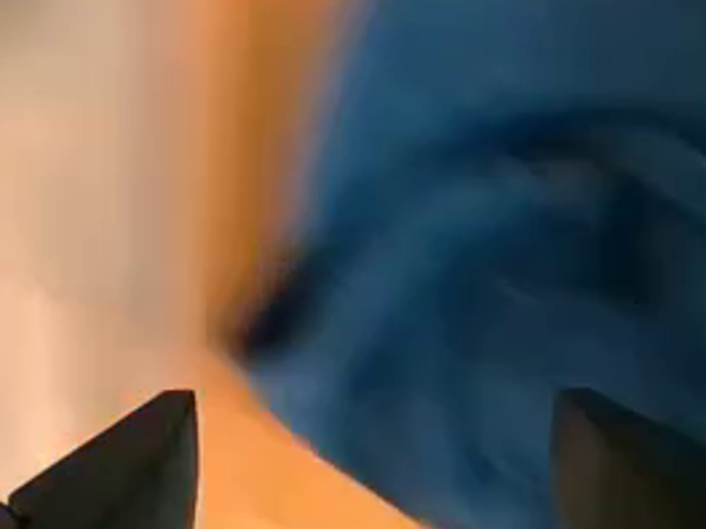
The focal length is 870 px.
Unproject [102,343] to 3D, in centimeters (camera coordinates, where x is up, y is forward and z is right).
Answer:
(-2.7, 29.3, -8.6)

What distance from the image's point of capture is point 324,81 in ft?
0.791

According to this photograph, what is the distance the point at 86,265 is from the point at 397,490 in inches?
4.94

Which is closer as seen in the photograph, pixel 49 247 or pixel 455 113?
pixel 455 113

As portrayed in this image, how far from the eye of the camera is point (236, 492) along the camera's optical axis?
0.302 m

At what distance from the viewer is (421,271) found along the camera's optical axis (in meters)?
0.250

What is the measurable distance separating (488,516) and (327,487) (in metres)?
0.063

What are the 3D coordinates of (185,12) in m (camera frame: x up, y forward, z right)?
(0.078, 0.265, -0.052)

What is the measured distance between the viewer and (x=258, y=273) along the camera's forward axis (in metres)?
0.283

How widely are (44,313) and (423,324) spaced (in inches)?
5.23

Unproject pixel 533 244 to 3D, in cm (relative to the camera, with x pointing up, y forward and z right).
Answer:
(0.6, 25.0, 5.1)

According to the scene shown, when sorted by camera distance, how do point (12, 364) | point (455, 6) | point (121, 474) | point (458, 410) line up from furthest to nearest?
point (12, 364) → point (458, 410) → point (455, 6) → point (121, 474)

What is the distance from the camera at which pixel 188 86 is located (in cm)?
27.0

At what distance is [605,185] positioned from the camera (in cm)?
24.4

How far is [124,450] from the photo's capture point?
0.277 feet

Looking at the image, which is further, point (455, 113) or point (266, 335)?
point (266, 335)

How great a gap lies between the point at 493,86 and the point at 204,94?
90 millimetres

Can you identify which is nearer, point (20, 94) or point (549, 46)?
point (549, 46)

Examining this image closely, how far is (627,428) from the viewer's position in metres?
0.093

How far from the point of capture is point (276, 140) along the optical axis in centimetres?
27.1

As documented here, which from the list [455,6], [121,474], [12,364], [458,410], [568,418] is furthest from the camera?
[12,364]

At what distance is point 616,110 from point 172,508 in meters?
0.185

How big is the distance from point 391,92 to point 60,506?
0.607ft
